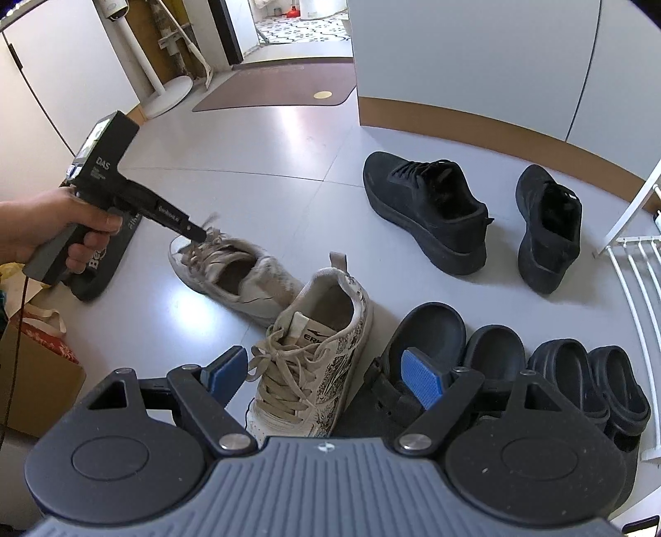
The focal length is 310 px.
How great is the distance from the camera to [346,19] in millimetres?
1103

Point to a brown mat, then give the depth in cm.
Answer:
(273, 87), 88.6 cm

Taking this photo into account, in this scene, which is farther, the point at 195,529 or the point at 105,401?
the point at 105,401

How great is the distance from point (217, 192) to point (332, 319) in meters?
0.438

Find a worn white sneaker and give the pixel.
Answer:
(248,281)

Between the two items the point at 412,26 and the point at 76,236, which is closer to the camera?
the point at 76,236

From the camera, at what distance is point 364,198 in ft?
1.835

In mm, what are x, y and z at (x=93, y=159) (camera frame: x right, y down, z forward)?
(-210, -109, 200)

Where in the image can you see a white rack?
(641, 279)

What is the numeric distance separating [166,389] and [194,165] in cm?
77.7

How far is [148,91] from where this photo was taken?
97.1 cm

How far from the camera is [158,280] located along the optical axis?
1.760ft

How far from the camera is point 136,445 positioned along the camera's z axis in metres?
0.048

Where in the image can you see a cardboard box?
(37, 384)

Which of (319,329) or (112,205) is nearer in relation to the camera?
(112,205)

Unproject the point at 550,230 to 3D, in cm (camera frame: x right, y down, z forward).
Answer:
(35.7, -8.1, 39.6)

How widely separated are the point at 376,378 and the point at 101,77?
1.244 meters

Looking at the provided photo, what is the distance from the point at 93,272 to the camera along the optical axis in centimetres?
51.9

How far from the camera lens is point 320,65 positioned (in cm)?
94.0

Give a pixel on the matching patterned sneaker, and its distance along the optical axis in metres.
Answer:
[326, 331], 0.343 metres

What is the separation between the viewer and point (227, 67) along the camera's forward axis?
107.5 centimetres

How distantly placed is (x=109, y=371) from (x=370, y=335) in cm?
48.1
